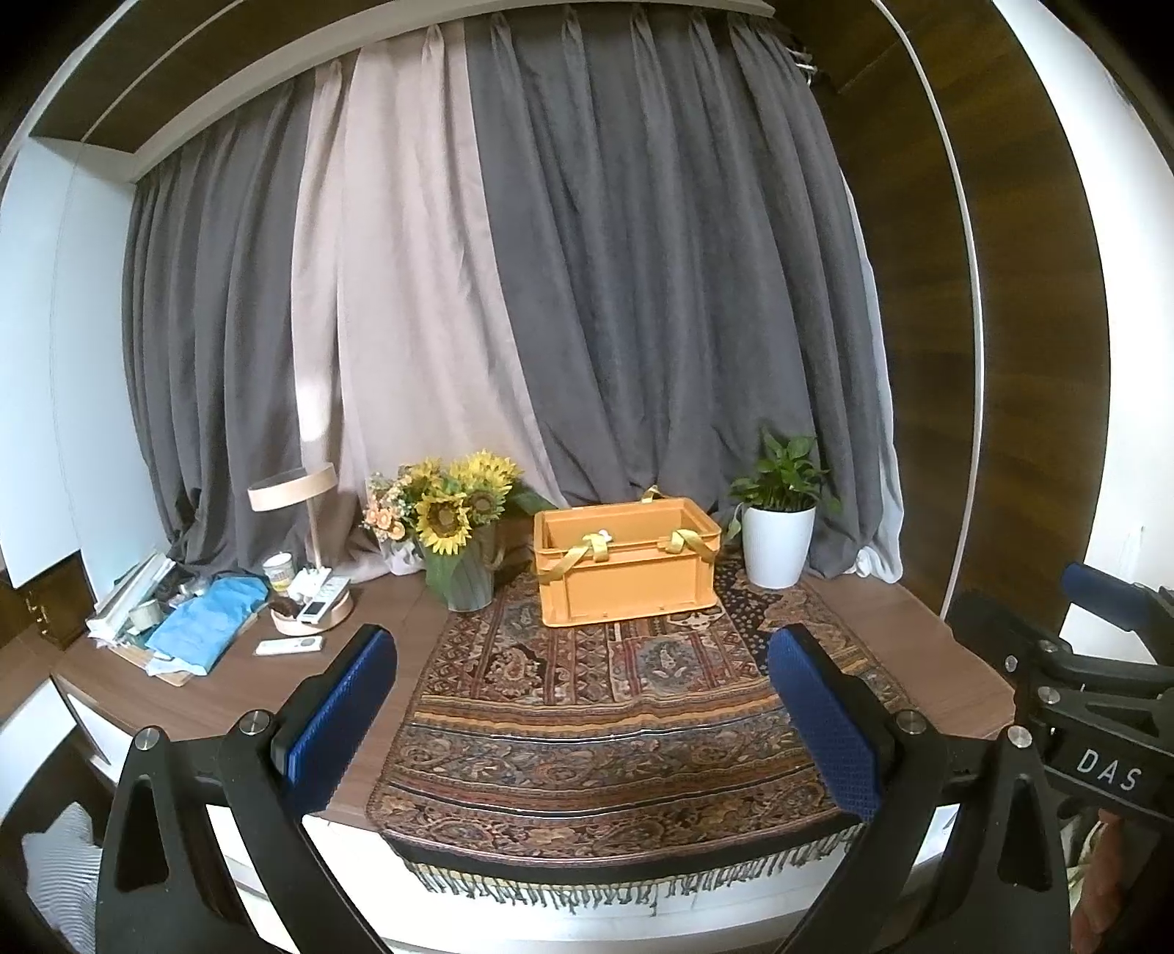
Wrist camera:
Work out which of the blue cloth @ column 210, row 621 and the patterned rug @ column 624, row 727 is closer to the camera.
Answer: patterned rug
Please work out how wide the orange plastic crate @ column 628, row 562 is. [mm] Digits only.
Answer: 289
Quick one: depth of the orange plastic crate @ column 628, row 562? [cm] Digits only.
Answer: 68.0
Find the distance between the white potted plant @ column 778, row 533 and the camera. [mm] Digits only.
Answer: 717
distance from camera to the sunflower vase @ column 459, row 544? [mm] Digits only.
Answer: 649
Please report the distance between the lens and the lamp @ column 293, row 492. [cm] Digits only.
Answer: 63.0
